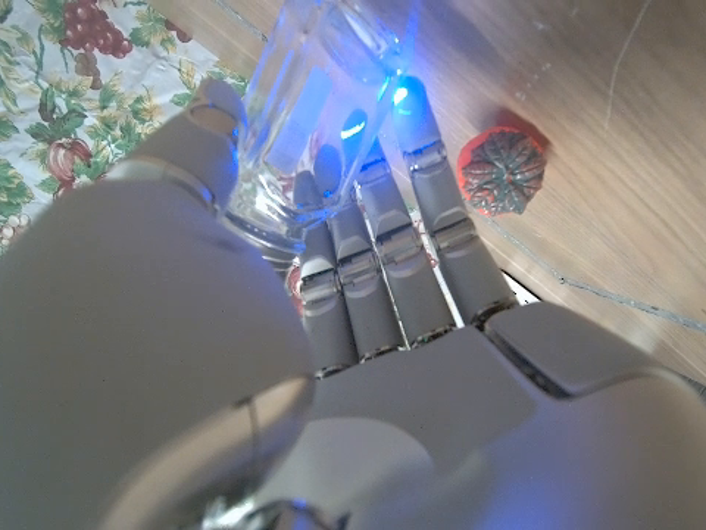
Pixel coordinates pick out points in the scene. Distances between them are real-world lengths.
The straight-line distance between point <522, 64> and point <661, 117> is 5 cm.
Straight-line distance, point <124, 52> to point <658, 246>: 68 cm.
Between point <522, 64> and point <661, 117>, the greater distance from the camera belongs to point <522, 64>.
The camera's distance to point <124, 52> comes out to 53 cm.
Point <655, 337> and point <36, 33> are 88 cm apart.
